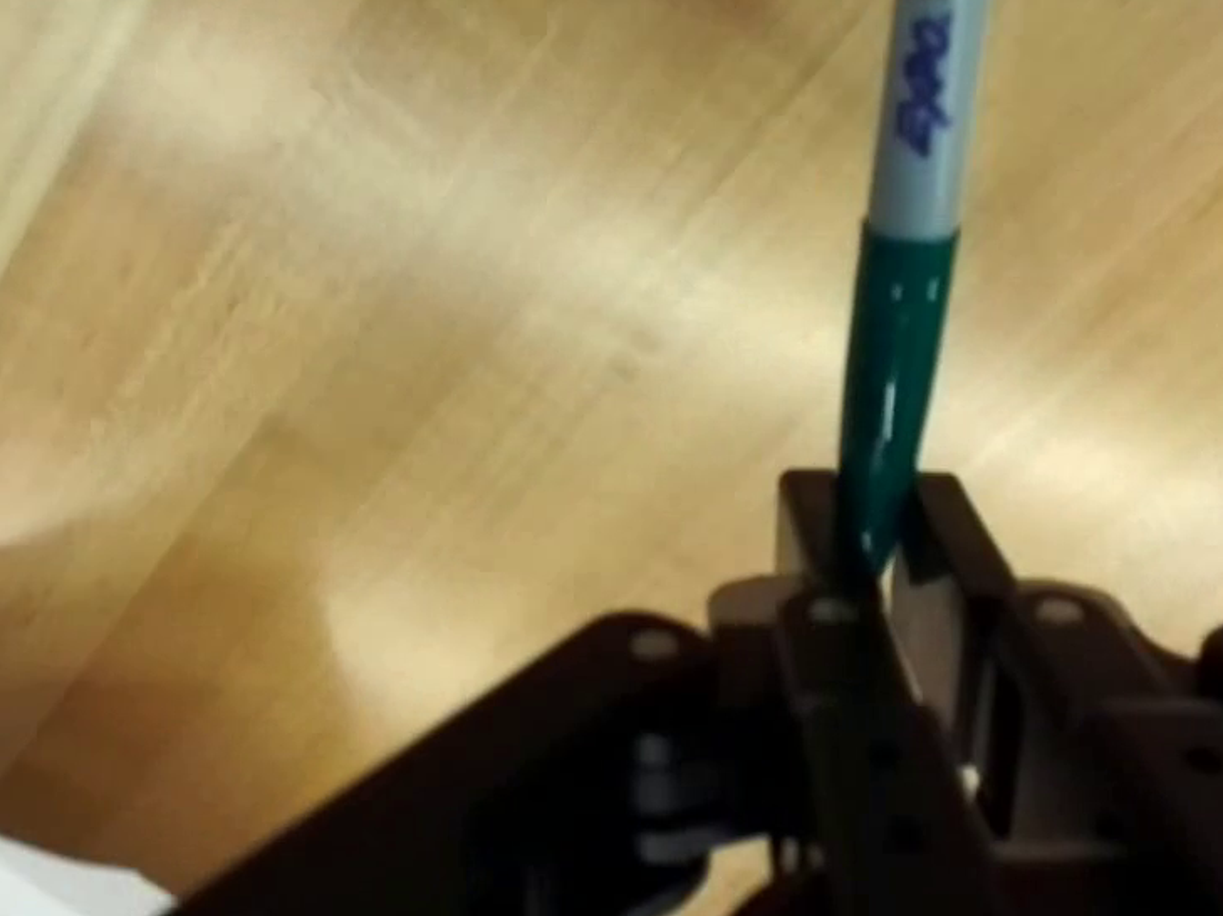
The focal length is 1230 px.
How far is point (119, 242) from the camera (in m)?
0.215
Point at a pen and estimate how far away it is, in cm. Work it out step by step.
Position in the image: (941, 103)
Edge pixels: (871, 191), (959, 204)
Span in the image = sqrt((959 - 871)^2 + (204 - 191)^2) = 89 px
Physical span: about 1.0 cm
Depth = focal length * physical span / span in the image = 1230 * 1.0 / 89 = 13.8 cm
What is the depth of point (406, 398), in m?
0.236
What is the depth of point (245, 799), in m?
0.303
